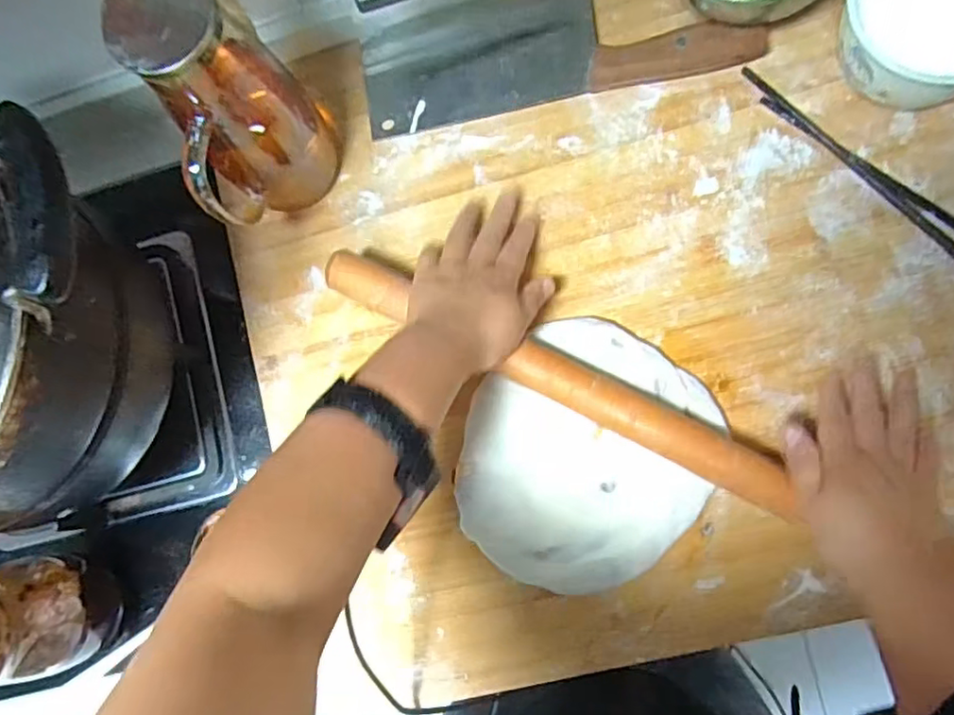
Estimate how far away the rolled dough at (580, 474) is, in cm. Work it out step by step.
Endpoints: (586, 316), (586, 595)
Real size ≈ 20.7 cm
Size in pixels = 595 - 316 = 279 px
Focal length ≈ 620 px
Distance from the camera = focal length × real size / size in pixels = 620 × 20.7 / 279 = 46.0 cm
